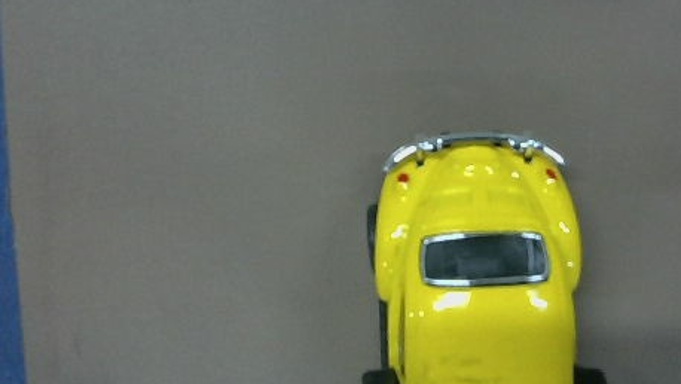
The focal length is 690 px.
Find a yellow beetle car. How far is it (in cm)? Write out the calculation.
Location: (473, 228)
Endpoints: (384, 325), (574, 325)
Apparent size = 574 - 384 = 190 px
True size: about 4.0 cm
Depth = focal length * true size / apparent size = 690 * 4.0 / 190 = 14.5 cm
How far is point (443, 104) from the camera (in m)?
0.168
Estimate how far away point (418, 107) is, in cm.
16.8
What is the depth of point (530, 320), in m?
0.135
